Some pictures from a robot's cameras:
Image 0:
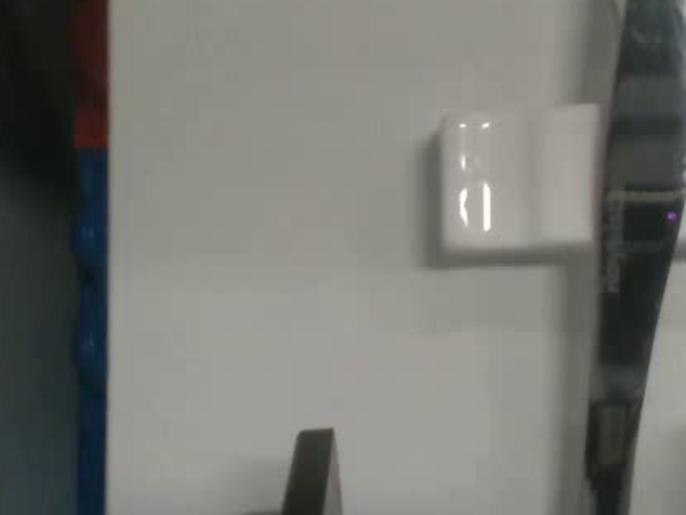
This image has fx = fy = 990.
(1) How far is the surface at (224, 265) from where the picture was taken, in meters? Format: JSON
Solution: {"answer_m": 0.243}
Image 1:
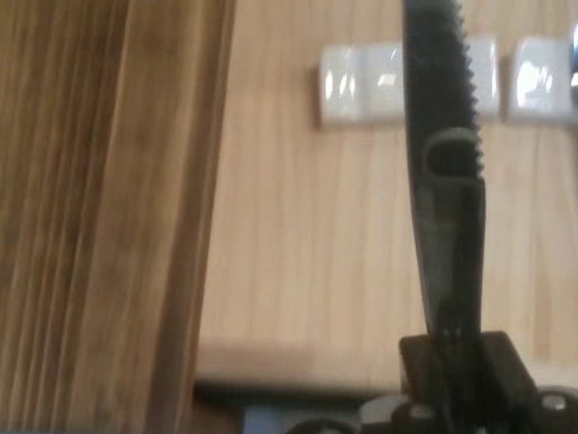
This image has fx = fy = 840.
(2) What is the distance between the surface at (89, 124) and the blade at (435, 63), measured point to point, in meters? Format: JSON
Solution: {"answer_m": 0.263}
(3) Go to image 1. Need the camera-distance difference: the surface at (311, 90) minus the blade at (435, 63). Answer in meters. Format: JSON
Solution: {"answer_m": 0.348}
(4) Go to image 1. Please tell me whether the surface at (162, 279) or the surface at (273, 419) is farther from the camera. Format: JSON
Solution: {"answer": "surface at (273, 419)"}
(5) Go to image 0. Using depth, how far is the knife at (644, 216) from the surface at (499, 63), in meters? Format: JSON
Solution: {"answer_m": 0.051}
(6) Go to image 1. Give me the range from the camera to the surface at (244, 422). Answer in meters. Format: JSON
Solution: {"answer_m": 0.457}
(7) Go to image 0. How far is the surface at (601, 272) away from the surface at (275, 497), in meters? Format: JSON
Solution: {"answer_m": 0.092}
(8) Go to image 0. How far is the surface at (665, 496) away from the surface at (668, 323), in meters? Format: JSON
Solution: {"answer_m": 0.038}
